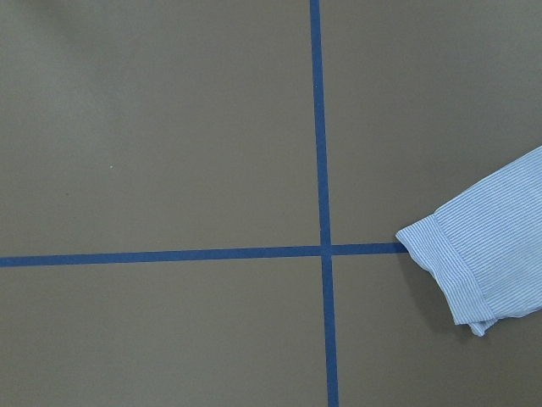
Please report the distance between the lens and the spot at column 323, row 24. Answer: 0.411 meters
What's the z-distance of the spot at column 492, row 131 from the camera? Answer: 0.382 meters
Could you work out the distance between the spot at column 492, row 131 and the spot at column 184, row 152? Answer: 0.307 meters
0.8 meters: is the spot at column 165, row 329 farther than that from the camera? (yes/no) Answer: no
Report the depth value at the spot at column 166, row 315. Answer: 0.392 meters
the depth at the spot at column 184, row 152? Answer: 0.409 meters
distance the spot at column 165, row 329 and the spot at column 323, row 24 Answer: 0.350 meters
Compute the depth of the spot at column 214, row 73 in camera coordinates. Answer: 0.416 meters
